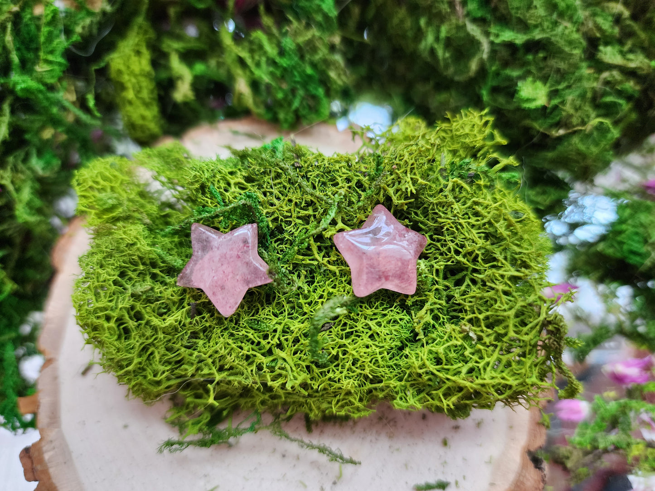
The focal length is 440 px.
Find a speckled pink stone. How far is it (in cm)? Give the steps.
Location: (224, 265)
Endpoints: (217, 230), (232, 313)
Size in pixels = √((232 - 217)² + (313 - 230)²) = 84 px
Real size ≈ 1.4 cm
Distance = focal length × real size / size in pixels = 440 × 1.4 / 84 = 7.3 cm
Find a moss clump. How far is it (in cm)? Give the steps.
Location: (274, 320)
Endpoints: (81, 277), (541, 285)
Size in pixels = √((541 - 81)² + (285 - 277)²) = 460 px
Real size ≈ 7.9 cm
Distance = focal length × real size / size in pixels = 440 × 7.9 / 460 = 7.6 cm
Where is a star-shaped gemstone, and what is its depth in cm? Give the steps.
Location: (381, 254)
Endpoints: (357, 228), (415, 291)
Size in pixels = √((415 - 357)² + (291 - 228)²) = 86 px
Real size ≈ 1.4 cm
Distance = focal length × real size / size in pixels = 440 × 1.4 / 86 = 7.2 cm
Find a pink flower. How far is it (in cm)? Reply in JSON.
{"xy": [572, 410], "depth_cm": 8.5}
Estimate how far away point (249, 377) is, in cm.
7.1
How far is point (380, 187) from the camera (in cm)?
7.6
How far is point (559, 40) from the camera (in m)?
0.083
